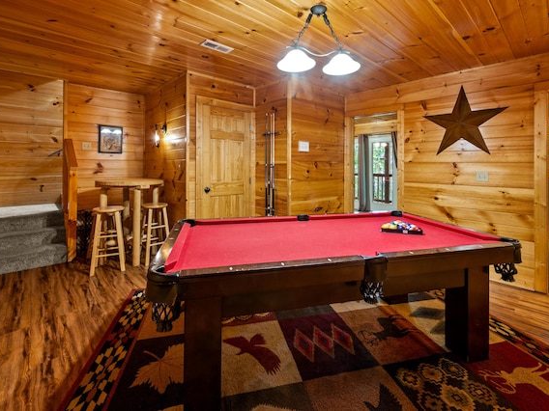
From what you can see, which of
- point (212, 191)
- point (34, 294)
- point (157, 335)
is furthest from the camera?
point (212, 191)

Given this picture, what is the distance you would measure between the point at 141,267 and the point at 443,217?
3729mm

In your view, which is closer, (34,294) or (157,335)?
(157,335)

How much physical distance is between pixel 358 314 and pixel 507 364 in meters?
0.96

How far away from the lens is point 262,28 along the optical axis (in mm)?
2559

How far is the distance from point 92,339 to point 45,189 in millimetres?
3777

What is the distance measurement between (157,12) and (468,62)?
308cm

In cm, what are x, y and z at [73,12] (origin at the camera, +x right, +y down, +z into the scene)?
(-159, -154, 242)

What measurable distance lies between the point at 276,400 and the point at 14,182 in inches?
201

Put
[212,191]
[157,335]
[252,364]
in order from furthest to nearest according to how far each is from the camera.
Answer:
1. [212,191]
2. [157,335]
3. [252,364]

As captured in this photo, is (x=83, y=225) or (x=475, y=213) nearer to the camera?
(x=475, y=213)

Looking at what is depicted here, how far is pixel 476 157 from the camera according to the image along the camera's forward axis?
11.0ft

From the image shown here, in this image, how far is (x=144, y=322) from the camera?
2268 mm

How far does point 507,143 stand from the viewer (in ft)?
10.3

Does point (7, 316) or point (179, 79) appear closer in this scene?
point (7, 316)

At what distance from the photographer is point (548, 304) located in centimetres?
268

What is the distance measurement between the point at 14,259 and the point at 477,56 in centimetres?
545

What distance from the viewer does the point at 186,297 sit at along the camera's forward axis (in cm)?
120

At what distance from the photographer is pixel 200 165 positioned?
3899 millimetres

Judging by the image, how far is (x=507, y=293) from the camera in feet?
9.61

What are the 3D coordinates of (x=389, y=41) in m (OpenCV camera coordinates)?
(1.03, -1.49, 2.69)

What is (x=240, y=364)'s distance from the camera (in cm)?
178

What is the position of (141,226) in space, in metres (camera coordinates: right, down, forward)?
(-1.81, 0.28, 4.14)
